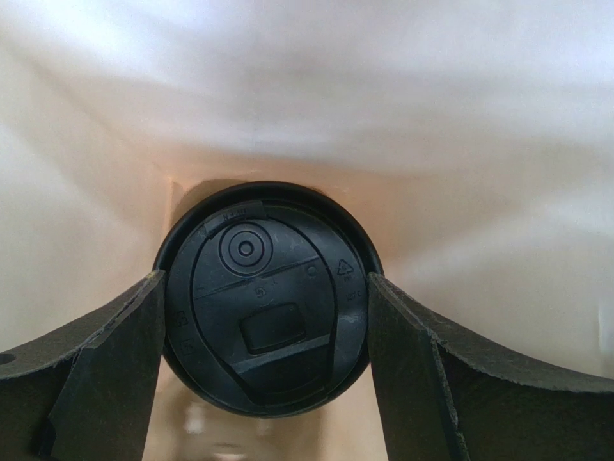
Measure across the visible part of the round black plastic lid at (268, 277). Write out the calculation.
True size ≈ 8.1 cm
Edges: (258, 182), (283, 415)
Size in the image = sqrt((283 - 258)^2 + (415 - 182)^2) = 234 px
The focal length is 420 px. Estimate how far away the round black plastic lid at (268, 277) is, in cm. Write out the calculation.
Distance = focal length * true size / size in the image = 420 * 8.1 / 234 = 14.5 cm
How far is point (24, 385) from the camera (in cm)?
6.0
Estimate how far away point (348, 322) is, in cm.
13.9
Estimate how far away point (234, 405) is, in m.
0.14
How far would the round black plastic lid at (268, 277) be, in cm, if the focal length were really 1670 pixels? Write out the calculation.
Distance = focal length * true size / size in the image = 1670 * 8.1 / 234 = 57.8 cm
